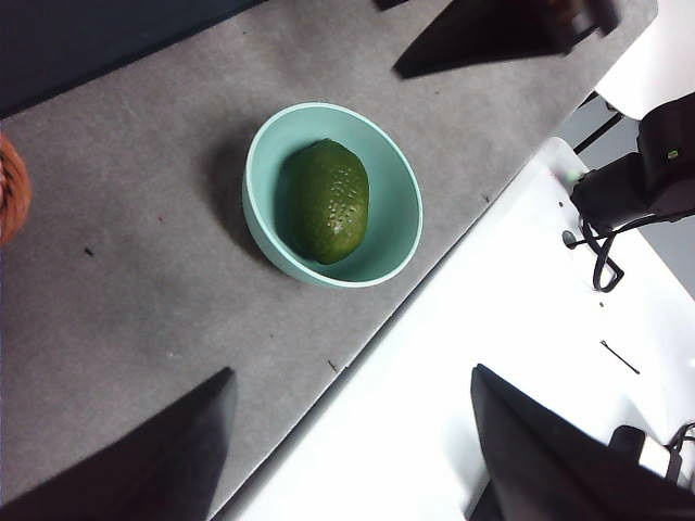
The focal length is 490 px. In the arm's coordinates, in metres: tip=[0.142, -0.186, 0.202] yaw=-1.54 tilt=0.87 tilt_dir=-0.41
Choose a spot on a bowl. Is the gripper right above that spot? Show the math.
Bowl: pixel (263, 185)
Spot straight below the gripper: (210, 432)
Offset right in the image: about 0.014 m
Offset up in the image: about 0.156 m
Image right, in the arm's axes = (cos(yaw), sin(yaw)) = (cos(-1.54), sin(-1.54)) = (0.031, -1.000)
Image up, in the arm's axes = (-sin(yaw), cos(yaw)) = (1.000, 0.031)
Move = offset right * image right + offset up * image up = 0.014 * (0.031, -1.000) + 0.156 * (1.000, 0.031) = (0.156, -0.009) m
New position = tip + move = (0.142, -0.186) + (0.156, -0.009) = (0.298, -0.195) m
Distance to move = sqrt(0.156^2 + (-0.009)^2) = 0.156 m
Lined up (within 0.02 m)? 0.156 >= 0.02, so no
